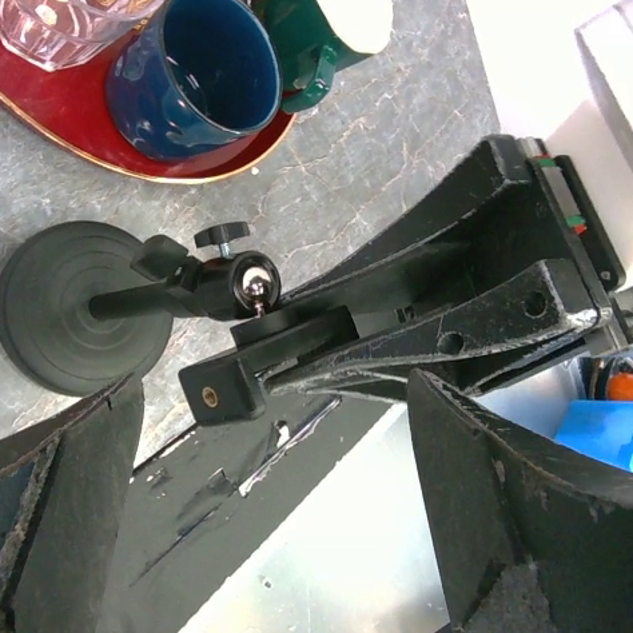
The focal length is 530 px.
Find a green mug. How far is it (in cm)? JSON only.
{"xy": [323, 32], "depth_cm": 34.1}
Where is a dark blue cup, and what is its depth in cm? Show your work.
Pixel: (223, 98)
Edges: (108, 105), (268, 41)
Apparent span = √((268 - 108)² + (105 - 41)²) = 172 px
Real span ≈ 11.1 cm
Distance = focal length × real span / apparent span = 530 × 11.1 / 172 = 34.2 cm
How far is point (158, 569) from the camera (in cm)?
35.8
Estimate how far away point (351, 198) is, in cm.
51.4
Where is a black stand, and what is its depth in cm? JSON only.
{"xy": [68, 351], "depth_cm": 31.5}
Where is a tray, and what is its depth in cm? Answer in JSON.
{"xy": [63, 104], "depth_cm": 32.9}
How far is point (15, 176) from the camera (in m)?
0.31
